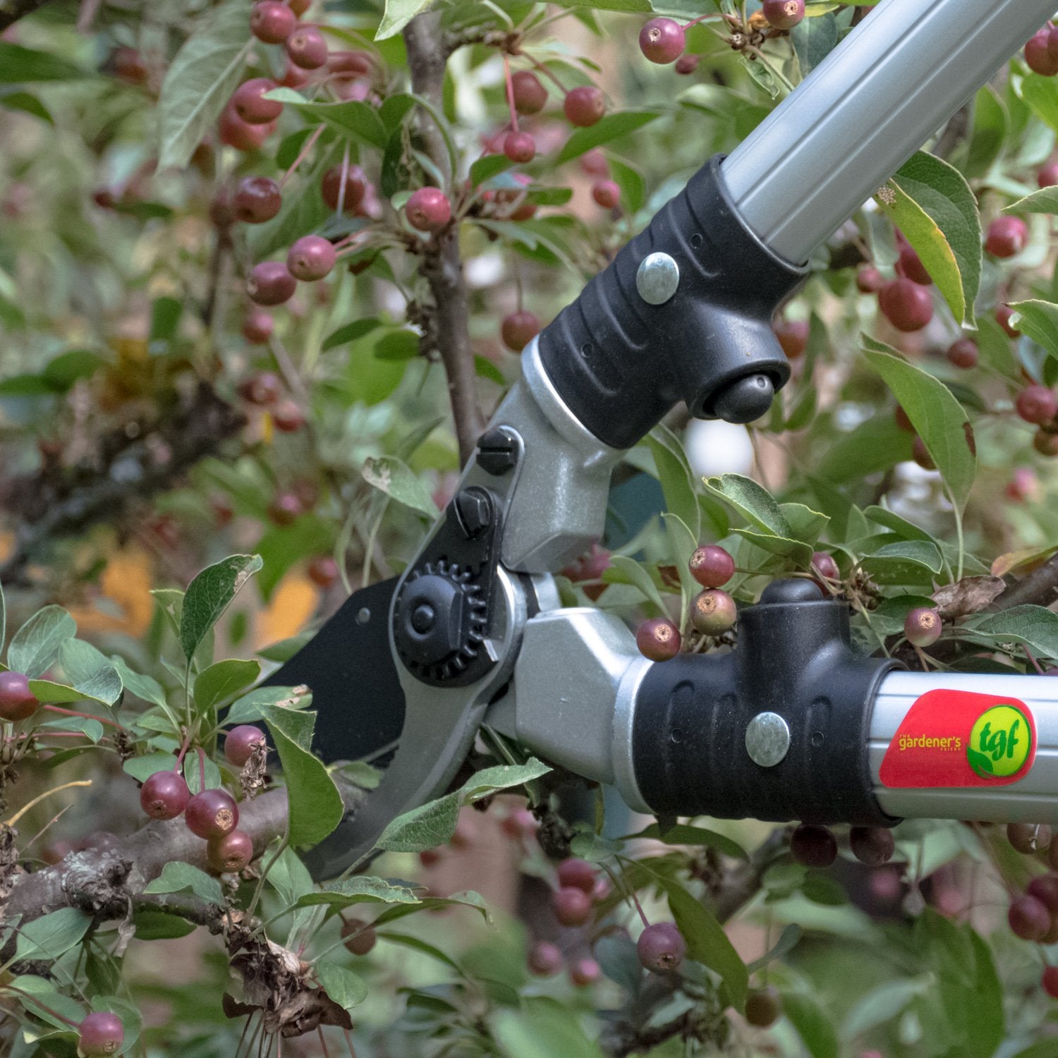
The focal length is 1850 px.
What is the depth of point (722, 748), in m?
0.58
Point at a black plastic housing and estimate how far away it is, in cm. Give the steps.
Position in the image: (677, 333)
Opposite edges: (578, 416), (755, 236)
Size in the image = sqrt((755 - 578)^2 + (416 - 236)^2) = 252 px
True size: about 8.0 cm
Distance = focal length * true size / size in the image = 1850 * 8.0 / 252 = 58.7 cm
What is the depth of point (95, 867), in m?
0.60
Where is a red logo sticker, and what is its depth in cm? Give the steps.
Position in the image: (961, 742)
Opposite edges: (886, 755), (1035, 730)
Size in the image = sqrt((1035 - 886)^2 + (755 - 730)^2) = 151 px
True size: about 4.4 cm
Distance = focal length * true size / size in the image = 1850 * 4.4 / 151 = 53.9 cm
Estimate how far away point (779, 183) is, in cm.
55.9
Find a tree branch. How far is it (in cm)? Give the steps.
Position in the image: (446, 242)
Opposite edges: (423, 14), (465, 461)
Size in the image = sqrt((465 - 423)^2 + (461 - 14)^2) = 449 px
True size: about 17.8 cm
Distance = focal length * true size / size in the image = 1850 * 17.8 / 449 = 73.3 cm
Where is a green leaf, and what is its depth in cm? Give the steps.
Position in the image: (939, 226)
Opposite edges: (912, 156), (971, 325)
Size in the image = sqrt((971 - 912)^2 + (325 - 156)^2) = 179 px
True size: about 5.8 cm
Distance = focal length * true size / size in the image = 1850 * 5.8 / 179 = 59.9 cm
